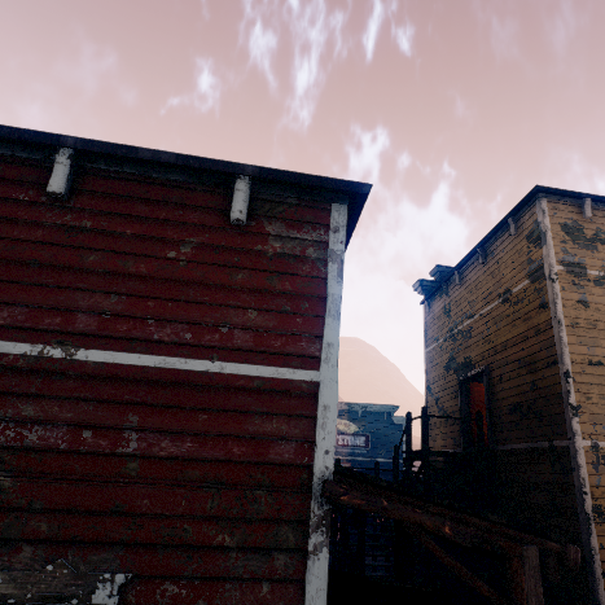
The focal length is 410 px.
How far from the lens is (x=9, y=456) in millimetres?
3518

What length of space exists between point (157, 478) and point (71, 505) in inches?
25.3

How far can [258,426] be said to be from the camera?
3.76 m

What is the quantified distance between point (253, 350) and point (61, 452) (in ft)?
5.76

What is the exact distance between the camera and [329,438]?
3.75 metres

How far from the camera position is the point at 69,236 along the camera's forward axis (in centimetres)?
425

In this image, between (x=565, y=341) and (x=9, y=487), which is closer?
(x=9, y=487)

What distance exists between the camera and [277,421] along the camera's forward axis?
379 cm

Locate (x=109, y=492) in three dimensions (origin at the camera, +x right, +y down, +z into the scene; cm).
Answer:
(-155, 155, 346)

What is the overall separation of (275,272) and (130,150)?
1.92 meters

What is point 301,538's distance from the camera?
346 centimetres

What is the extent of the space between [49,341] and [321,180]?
303cm

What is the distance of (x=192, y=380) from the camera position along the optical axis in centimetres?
385

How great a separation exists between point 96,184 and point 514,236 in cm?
1043

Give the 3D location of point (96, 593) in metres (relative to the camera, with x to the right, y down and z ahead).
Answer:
(-1.53, 2.18, 3.20)

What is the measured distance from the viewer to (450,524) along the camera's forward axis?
3.44 metres

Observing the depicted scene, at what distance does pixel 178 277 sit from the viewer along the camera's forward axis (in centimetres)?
419

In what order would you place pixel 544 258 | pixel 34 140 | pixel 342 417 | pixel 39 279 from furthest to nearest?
pixel 342 417 > pixel 544 258 > pixel 34 140 > pixel 39 279

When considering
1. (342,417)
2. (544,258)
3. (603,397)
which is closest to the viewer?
(603,397)

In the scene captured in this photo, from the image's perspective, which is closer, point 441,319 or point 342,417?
point 441,319

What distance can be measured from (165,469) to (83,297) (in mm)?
1768

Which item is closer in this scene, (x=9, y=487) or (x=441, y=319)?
(x=9, y=487)

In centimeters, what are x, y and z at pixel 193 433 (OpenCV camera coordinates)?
(-94, 115, 369)
